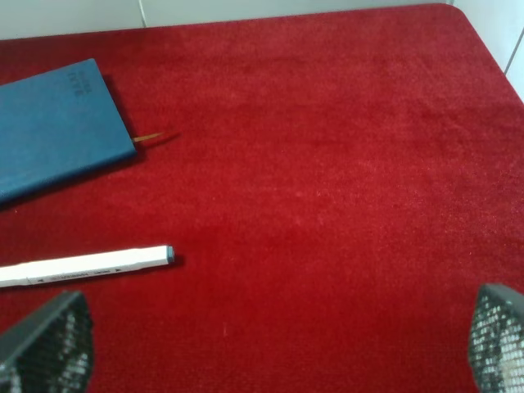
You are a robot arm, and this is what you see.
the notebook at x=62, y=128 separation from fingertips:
44.8 cm
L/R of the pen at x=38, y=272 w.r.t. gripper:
Left
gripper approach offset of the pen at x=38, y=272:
25.0 cm
